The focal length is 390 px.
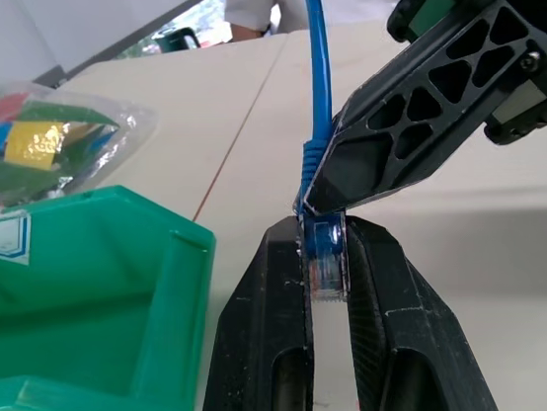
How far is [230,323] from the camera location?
0.212 feet

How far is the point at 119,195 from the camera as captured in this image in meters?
0.208

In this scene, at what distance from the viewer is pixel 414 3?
119 mm

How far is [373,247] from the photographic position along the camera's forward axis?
0.255ft

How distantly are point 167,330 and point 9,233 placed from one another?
4.35 inches

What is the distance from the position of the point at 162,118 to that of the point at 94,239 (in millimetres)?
287

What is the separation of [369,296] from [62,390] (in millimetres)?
118

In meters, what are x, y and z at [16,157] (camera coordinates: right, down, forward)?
(-0.229, -0.043, 0.349)

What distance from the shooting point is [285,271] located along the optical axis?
0.071 metres

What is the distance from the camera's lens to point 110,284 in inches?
9.50

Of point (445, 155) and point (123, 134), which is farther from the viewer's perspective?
point (123, 134)

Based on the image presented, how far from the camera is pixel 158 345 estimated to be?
176 mm

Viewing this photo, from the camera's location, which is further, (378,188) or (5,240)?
(5,240)

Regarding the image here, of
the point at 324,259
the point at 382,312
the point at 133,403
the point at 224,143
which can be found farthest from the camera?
the point at 224,143

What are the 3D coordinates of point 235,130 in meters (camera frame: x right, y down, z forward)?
(-0.039, -0.077, 0.403)

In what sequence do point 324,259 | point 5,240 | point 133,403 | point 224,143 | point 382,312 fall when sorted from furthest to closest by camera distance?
point 224,143
point 5,240
point 133,403
point 324,259
point 382,312

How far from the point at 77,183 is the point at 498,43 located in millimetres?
373

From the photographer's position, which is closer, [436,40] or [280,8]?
[436,40]

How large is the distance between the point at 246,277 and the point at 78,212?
0.170 m

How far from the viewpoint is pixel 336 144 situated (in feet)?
0.291

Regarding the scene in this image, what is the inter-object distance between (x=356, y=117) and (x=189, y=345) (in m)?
0.148

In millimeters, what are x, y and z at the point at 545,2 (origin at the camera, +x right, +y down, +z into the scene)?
(67, -50, 93)

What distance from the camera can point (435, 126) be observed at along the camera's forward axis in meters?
0.088
